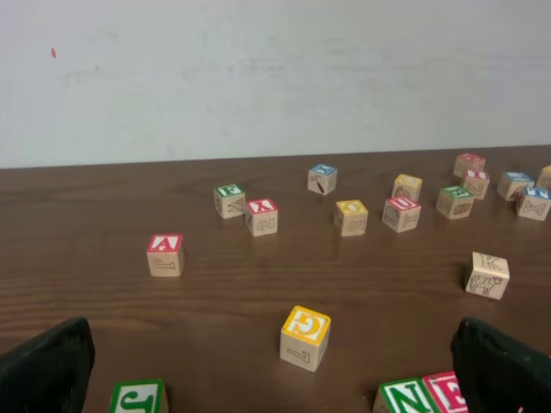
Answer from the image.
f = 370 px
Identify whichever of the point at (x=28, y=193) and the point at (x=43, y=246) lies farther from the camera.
the point at (x=28, y=193)
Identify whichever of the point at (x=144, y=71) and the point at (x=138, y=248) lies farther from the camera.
the point at (x=144, y=71)
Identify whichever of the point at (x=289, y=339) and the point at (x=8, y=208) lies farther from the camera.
the point at (x=8, y=208)
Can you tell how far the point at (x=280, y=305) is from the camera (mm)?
approx. 336 millimetres
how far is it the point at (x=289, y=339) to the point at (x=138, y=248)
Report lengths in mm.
approx. 214 millimetres
